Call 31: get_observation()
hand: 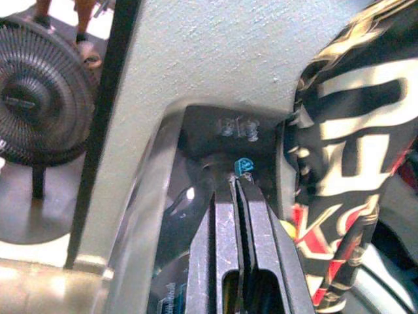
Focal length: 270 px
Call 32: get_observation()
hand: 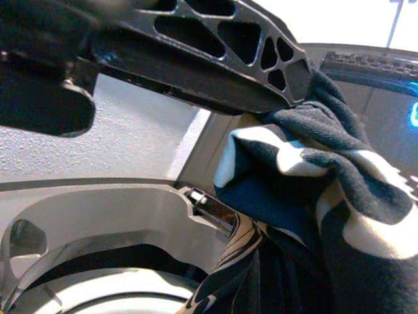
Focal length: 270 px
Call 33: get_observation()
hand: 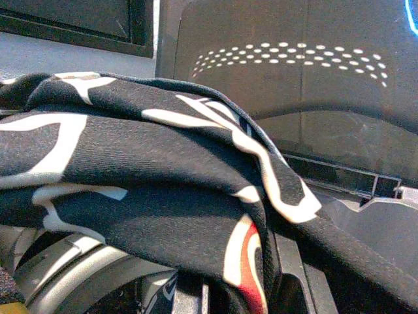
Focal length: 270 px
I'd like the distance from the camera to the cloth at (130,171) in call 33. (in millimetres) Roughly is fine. The cloth at (130,171) in call 33 has a depth from the camera of 66 mm.
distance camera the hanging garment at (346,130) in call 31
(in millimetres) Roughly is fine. From where the picture was taken, the hanging garment at (346,130) in call 31 is about 131 mm away.
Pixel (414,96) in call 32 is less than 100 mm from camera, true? No.
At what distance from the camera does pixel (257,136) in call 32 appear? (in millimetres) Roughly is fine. The camera is separated from pixel (257,136) in call 32 by 70 mm.
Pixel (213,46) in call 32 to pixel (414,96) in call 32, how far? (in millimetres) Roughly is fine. Straight-line distance, pixel (213,46) in call 32 to pixel (414,96) in call 32: 326 mm.
